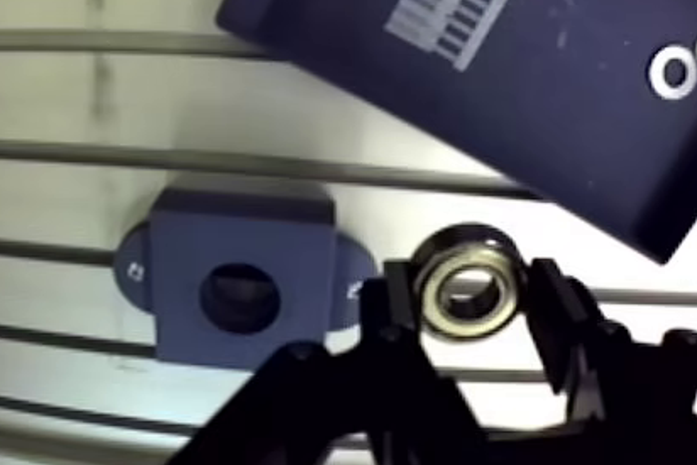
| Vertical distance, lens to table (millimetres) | 256 |
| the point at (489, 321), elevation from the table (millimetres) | 106 |
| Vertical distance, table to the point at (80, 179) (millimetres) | 0 |
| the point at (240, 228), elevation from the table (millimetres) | 25 |
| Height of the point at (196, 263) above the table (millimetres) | 25 |
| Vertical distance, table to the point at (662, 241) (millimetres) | 23 |
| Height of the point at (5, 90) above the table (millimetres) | 0 |
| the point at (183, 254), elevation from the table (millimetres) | 25 |
